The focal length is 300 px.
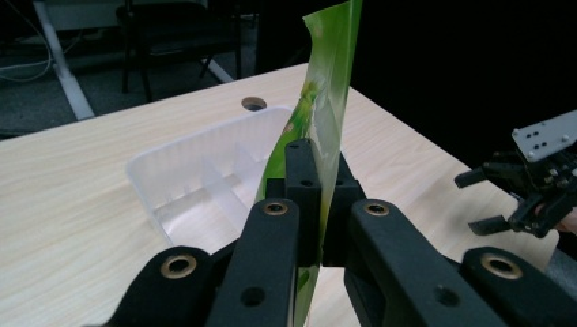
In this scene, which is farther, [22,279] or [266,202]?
[22,279]

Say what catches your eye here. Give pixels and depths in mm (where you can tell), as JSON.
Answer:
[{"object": "tray", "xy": [203, 176], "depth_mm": 397}, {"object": "bag", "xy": [327, 102]}]

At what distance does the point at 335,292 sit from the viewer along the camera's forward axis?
34.2 centimetres

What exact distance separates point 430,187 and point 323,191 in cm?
47.6

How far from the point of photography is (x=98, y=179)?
1.277ft

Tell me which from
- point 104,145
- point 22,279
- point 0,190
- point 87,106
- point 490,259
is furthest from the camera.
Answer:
point 87,106

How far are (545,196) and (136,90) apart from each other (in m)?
1.670

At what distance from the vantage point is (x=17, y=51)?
1583 millimetres

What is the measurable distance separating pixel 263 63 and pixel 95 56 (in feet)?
3.264

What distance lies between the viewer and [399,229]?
0.223ft

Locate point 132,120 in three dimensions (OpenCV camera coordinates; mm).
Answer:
(-254, -70, 478)

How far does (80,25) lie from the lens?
1.383m

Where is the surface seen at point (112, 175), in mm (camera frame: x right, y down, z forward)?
(-239, 15, 398)

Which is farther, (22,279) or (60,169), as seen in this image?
(60,169)

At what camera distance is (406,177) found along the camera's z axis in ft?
1.655

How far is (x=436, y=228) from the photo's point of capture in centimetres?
43.9

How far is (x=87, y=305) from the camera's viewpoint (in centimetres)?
28.7

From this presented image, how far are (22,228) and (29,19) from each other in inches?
71.36
